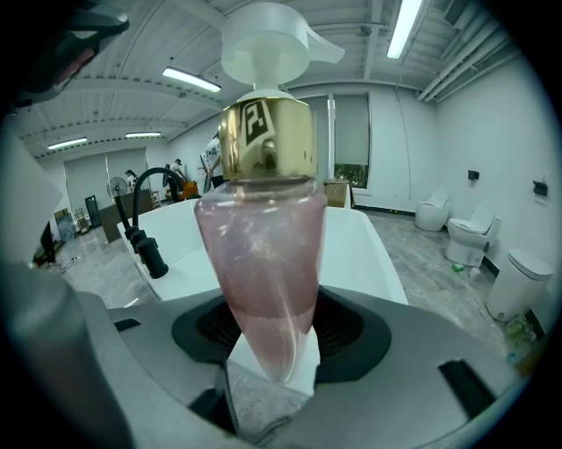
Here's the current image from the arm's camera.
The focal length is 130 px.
the spot at x=194, y=122 farther than the spot at x=392, y=183 by: 1.16 meters.
depth margin the spot at x=323, y=177 over the spot at x=389, y=231: 1.19 meters.
the spot at x=172, y=242 depth (from camera): 0.90 meters.
the spot at x=401, y=200 depth value: 2.17 meters.
